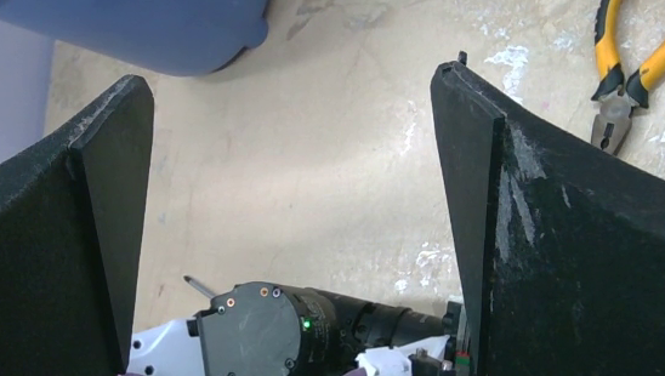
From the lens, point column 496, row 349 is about ninety-eight millimetres away.
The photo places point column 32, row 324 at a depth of seventy-eight millimetres.
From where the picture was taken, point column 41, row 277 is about eighty millimetres away.
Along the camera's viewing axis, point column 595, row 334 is seventy-two millimetres out.
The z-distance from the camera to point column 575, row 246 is seventy-four millimetres.
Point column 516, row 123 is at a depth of ninety-two millimetres.
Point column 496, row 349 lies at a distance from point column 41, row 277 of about eighty millimetres.
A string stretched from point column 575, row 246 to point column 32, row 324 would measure eighty millimetres.
